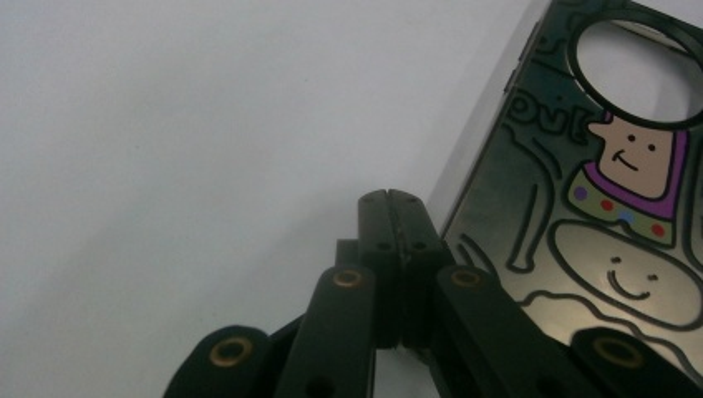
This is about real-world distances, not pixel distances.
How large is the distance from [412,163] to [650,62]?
10.4 centimetres

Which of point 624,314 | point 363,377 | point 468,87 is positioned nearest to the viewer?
point 363,377

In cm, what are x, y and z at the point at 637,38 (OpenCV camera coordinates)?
(11.7, -6.6, 14.7)

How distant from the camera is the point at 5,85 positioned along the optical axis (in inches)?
5.02

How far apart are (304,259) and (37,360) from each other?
2.98 inches

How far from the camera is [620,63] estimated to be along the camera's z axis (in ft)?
0.450

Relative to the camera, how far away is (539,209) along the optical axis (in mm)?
98

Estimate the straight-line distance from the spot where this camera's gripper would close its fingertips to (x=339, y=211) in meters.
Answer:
0.015

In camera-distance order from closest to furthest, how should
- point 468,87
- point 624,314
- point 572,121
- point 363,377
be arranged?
1. point 363,377
2. point 624,314
3. point 572,121
4. point 468,87

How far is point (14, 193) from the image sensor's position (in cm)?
11.3

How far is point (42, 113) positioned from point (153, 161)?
0.147 feet

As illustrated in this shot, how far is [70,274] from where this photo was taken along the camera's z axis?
0.105 m

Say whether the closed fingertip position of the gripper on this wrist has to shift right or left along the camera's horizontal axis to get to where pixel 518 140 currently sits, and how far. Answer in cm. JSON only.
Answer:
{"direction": "right", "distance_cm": 3.9}

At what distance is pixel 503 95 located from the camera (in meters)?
0.136

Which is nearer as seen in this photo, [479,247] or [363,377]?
[363,377]

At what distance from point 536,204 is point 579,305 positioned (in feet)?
0.090

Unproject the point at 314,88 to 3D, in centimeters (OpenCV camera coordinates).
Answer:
(-1.4, -4.2, 13.5)

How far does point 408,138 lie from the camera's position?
0.130m

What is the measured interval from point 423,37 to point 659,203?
10.1 cm

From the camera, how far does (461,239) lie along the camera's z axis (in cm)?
9.5

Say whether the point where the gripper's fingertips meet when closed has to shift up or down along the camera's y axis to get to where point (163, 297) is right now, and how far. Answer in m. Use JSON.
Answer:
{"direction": "down", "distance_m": 0.021}

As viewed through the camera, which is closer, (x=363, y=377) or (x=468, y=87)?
(x=363, y=377)

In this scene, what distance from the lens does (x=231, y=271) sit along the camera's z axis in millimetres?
108

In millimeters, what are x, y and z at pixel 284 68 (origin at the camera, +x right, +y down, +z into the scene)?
(-26, -50, 138)

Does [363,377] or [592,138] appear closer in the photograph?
[363,377]

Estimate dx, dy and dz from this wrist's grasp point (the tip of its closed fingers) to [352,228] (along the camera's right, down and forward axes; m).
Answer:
(-0.010, 0.002, 0.002)

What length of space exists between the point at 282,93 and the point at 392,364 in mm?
98
